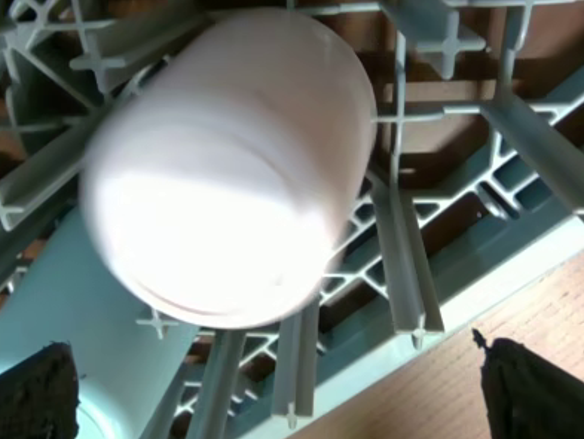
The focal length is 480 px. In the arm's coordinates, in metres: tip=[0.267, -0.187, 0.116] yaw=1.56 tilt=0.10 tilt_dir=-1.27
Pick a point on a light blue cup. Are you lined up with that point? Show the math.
Light blue cup: at (69, 305)
Going straight down, the gripper lands at: (300, 155)
Error right in the image ≈ -0.072 m
Error up in the image ≈ -0.028 m
Image right, in the arm's axes = (cos(yaw), sin(yaw)) = (cos(1.56), sin(1.56)) = (0.011, 1.000)
Image up, in the arm's axes = (-sin(yaw), cos(yaw)) = (-1.000, 0.011)
Move = error right × image right + error up × image up = -0.072 × (0.011, 1.000) + (-0.028) × (-1.000, 0.011) = (0.027, -0.072) m
Goal = tip + move = (0.267, -0.187) + (0.027, -0.072) = (0.294, -0.259) m
Distance to move = √(0.027² + (-0.072)²) = 0.077 m
Lined up (within 0.02 m)? 0.077 ≥ 0.02, so no
